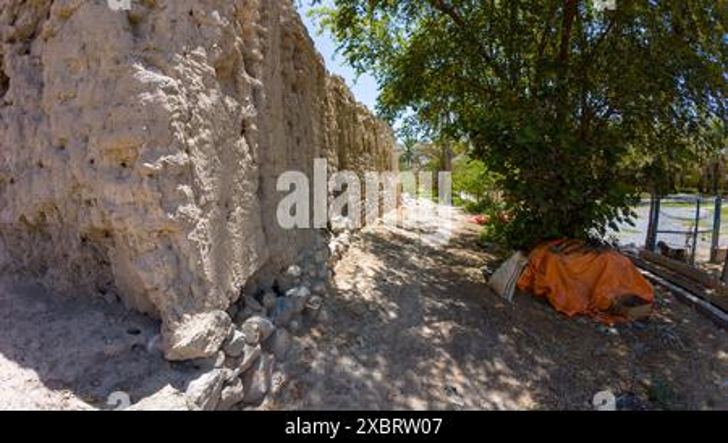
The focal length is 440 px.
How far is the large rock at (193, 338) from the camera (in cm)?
240.2
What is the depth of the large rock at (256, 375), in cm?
280.5
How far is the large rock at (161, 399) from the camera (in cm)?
217.2
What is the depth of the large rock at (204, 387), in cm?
231.8
